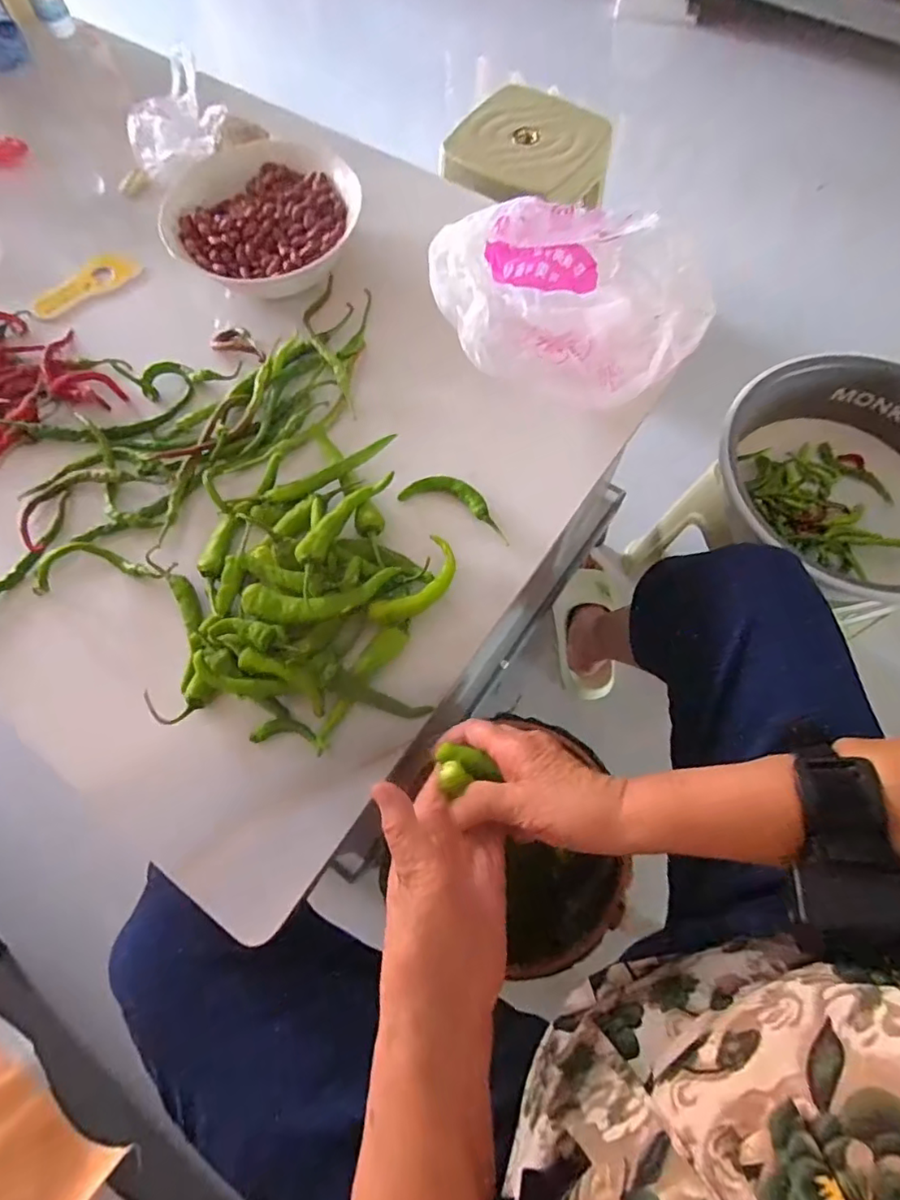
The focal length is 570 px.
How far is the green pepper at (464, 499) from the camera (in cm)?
48.6
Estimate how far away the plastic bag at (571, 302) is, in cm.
50.1
